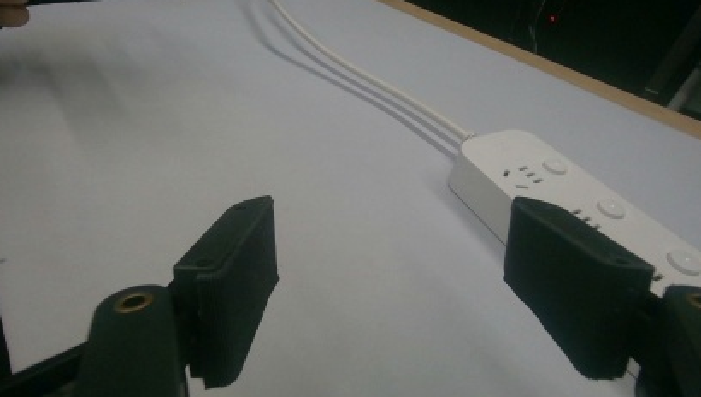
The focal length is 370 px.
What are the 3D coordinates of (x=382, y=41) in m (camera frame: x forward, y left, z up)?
(0.456, -0.039, 0.193)

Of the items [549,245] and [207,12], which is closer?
[549,245]

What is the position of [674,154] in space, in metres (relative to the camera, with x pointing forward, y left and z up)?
(0.321, -0.282, 0.038)

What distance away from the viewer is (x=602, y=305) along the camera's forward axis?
0.230ft

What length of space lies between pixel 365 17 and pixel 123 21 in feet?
0.995

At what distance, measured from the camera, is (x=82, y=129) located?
27.4 centimetres

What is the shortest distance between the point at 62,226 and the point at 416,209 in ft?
0.683

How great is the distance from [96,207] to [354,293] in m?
0.162

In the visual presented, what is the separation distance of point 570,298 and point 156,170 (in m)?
0.249

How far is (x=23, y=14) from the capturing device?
283mm

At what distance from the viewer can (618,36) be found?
4.681 ft

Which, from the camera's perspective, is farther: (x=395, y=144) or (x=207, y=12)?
(x=207, y=12)

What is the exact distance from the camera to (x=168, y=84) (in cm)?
33.3

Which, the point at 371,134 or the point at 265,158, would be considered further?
the point at 371,134

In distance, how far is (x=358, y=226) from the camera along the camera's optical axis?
228 mm

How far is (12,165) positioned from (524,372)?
1.061 ft

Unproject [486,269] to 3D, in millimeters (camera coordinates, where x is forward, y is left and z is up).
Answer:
(212, -78, -41)

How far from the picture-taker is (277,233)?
218 mm

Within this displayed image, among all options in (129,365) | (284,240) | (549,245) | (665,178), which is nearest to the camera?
(129,365)

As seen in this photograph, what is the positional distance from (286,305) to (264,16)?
1.411 feet

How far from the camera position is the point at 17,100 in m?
0.293

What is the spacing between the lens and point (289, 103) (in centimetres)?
32.8

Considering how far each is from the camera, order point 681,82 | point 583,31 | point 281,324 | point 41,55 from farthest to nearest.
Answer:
point 583,31
point 681,82
point 41,55
point 281,324
